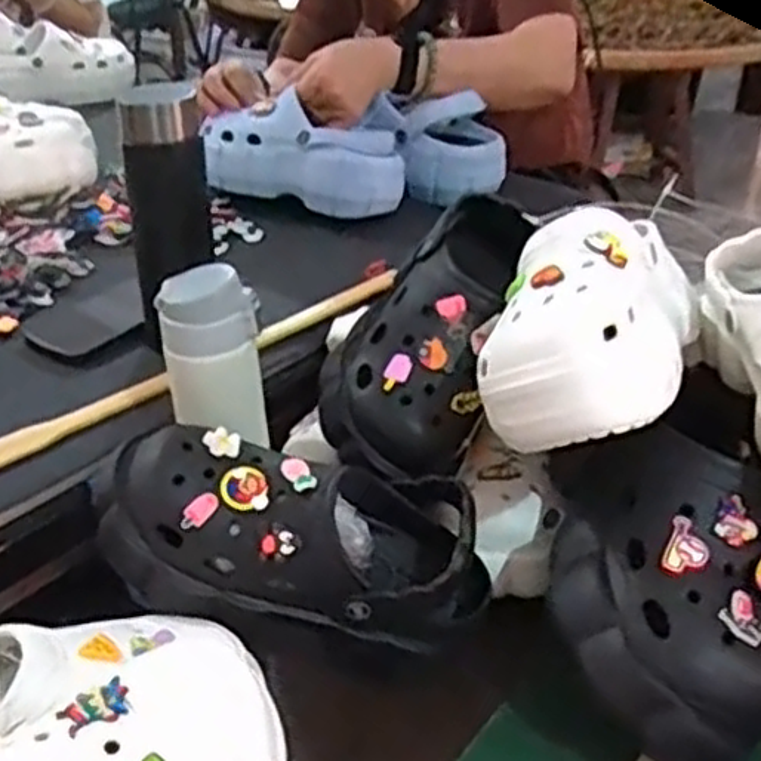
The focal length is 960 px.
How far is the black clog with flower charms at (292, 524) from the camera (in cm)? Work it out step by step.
Edge pixels: (95, 505), (487, 569)
Actual size ≈ 24.7 cm
Apparent size = sqrt((487 - 95)^2 + (569 - 505)^2) = 397 px
Distance from the camera = focal length * actual size / apparent size = 960 * 24.7 / 397 = 59.7 cm
